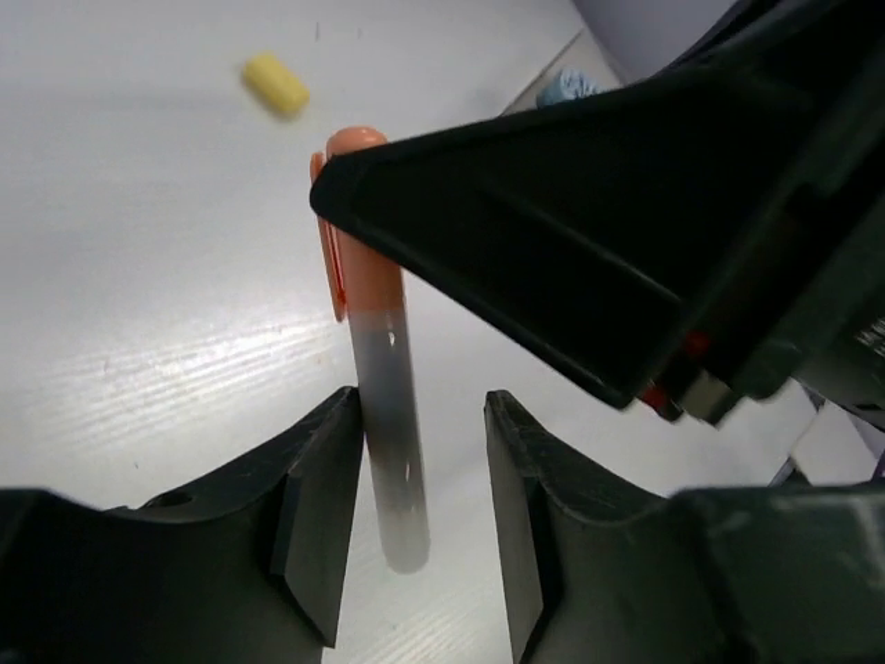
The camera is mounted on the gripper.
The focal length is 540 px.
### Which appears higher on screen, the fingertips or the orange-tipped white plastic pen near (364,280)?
The orange-tipped white plastic pen near (364,280).

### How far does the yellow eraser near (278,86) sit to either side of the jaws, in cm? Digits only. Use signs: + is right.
-10.3

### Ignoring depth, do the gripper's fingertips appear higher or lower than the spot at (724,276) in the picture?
Lower.

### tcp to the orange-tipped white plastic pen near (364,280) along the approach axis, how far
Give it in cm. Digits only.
1.0

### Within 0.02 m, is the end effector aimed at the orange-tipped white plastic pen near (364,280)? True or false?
False.

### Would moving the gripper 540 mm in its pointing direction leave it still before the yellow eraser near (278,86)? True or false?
False.

